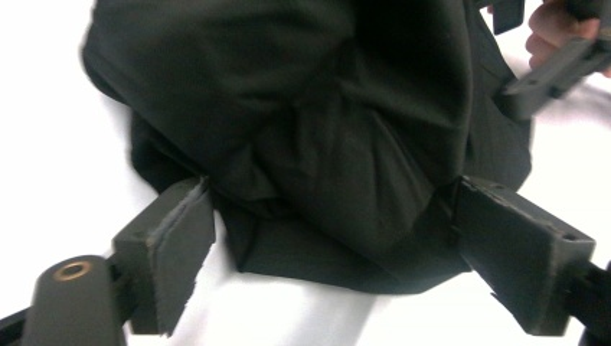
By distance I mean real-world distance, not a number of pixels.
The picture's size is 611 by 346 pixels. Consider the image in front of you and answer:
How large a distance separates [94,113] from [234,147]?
0.082 m

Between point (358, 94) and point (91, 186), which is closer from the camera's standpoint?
point (358, 94)

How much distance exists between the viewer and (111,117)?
133 millimetres

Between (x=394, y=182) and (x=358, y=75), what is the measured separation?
0.033 meters

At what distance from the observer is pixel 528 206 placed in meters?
0.072

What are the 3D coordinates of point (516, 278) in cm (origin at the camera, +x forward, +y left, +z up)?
(7.0, -4.7, -2.4)

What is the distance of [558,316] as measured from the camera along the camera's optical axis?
64 mm

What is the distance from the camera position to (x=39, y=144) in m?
0.118

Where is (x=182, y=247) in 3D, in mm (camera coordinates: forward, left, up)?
(73, 29, -17)

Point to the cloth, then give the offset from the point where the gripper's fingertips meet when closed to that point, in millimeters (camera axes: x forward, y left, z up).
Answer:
[303,130], offset (-21, 10, 20)

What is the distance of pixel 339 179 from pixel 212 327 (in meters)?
0.062

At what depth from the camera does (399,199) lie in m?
0.095

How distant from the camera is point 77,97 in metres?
0.134

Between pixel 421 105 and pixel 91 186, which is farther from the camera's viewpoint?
pixel 91 186

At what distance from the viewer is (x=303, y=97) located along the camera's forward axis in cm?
8.8

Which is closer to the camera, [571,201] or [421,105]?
[421,105]

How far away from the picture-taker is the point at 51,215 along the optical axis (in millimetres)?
105
